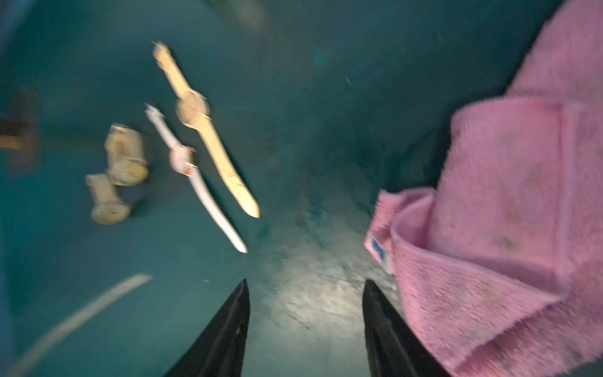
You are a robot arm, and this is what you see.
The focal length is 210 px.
The crumpled pink cloth @ (x=506, y=195) from the white-strapped watch @ (x=181, y=159), distance? Roughly is fine.
Answer:
The estimated distance from the white-strapped watch @ (x=181, y=159) to the crumpled pink cloth @ (x=506, y=195) is 284 mm.
Camera distance of the crumpled pink cloth @ (x=506, y=195)? Roughly is fine.
Answer:
Along the camera's viewing axis, the crumpled pink cloth @ (x=506, y=195) is 117 mm out.
closer one? the white-strapped watch @ (x=181, y=159) / the point at (x=284, y=223)
Answer:
Of the white-strapped watch @ (x=181, y=159) and the point at (x=284, y=223), nearest the camera position is the point at (x=284, y=223).
Estimate the camera's range to the point at (x=138, y=190). Roughly is fine.
Answer:
The camera is separated from the point at (x=138, y=190) by 288 mm.
Which has the lower depth value, the point at (x=297, y=206) or the point at (x=98, y=223)?
Answer:
Of the point at (x=297, y=206) and the point at (x=98, y=223), the shallower in depth is the point at (x=297, y=206).
Quick one: how much further out is the point at (x=350, y=170) than the point at (x=366, y=286)? Roughly is fine.
Answer:
The depth gap between the point at (x=366, y=286) and the farther point at (x=350, y=170) is 88 mm.
